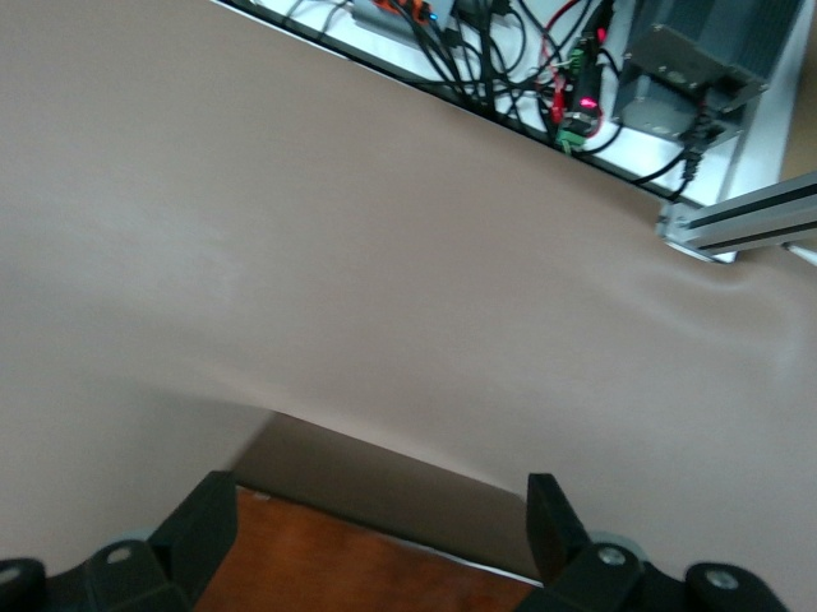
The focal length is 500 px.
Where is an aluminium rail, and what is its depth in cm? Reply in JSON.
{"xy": [753, 217], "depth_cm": 40.6}
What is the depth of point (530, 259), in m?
0.518
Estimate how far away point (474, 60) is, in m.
0.520
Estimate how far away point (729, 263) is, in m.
0.546
